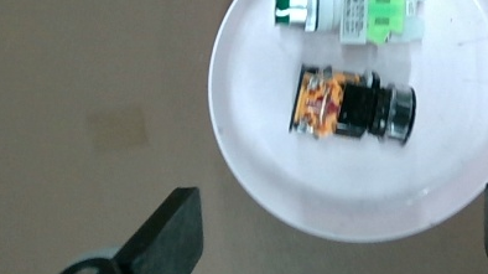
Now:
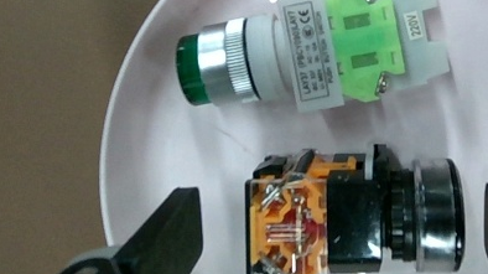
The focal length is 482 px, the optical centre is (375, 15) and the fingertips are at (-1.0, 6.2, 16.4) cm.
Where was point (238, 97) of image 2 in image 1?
[305, 26]
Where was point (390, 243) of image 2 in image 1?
[372, 124]
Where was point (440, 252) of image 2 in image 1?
[396, 135]
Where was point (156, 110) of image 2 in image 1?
[243, 23]
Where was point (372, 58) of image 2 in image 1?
[386, 21]
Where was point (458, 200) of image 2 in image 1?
[413, 110]
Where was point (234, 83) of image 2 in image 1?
[307, 18]
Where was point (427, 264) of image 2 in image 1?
[388, 140]
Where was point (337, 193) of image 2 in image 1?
[351, 91]
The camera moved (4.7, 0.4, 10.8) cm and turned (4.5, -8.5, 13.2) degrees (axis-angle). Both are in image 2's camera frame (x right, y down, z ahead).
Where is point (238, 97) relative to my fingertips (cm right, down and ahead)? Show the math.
Match in image 1: (305, 26)
Lens distortion: small
With the camera's turn undone = (305, 26) rotated by (-4.5, 8.5, -13.2) degrees = (385, 71)
Disparity in x = 385 - 238 = 147 px
Pixels from centre = 385 - 375 = 10 px
Depth = (focal length * move right - pixels from centre * move ahead) / disparity = (482 * 4.7 - 10 * 10.8) / 147 = (2265.4 - 108) / 147 = 2157.4 / 147 = 14.7 cm
Right of the camera = (x - centre x) * depth / focal length = (238 - 375) * 14.7 / 482 = -4.2 cm
Down from the camera = (y - centre y) * depth / focal length = (97 - 15) * 14.7 / 482 = 2.5 cm
Offset = (right, down, depth) - fingertips = (-4.2, 2.5, 14.7) - (-1.0, 6.2, 16.4) = (-3.2, -3.7, -1.7) cm
If I closed now, would that point be between the fingertips? no
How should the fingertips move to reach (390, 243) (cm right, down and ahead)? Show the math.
Match in image 1: (372, 124)
Lens distortion: small
With the camera's turn undone = (372, 124) rotated by (-4.5, 8.5, -13.2) degrees = (475, 156)
Disparity in y = 156 - 243 = -87 px
Pixels from centre = 156 - 15 = 141 px
Depth = (focal length * move down - pixels from centre * move ahead) / disparity = (482 * 0.4 - 141 * 10.8) / (-87) = (192.8 - 1522.8) / (-87) = -1330 / (-87) = 15.3 cm
Right of the camera = (x - centre x) * depth / focal length = (390 - 375) * 15.3 / 482 = 0.5 cm
Down from the camera = (y - centre y) * depth / focal length = (243 - 15) * 15.3 / 482 = 7.2 cm
Offset = (right, down, depth) - fingertips = (0.5, 7.2, 15.3) - (-1.0, 6.2, 16.4) = (1.5, 1.0, -1.1) cm
If I closed now, would that point be between the fingertips? maybe
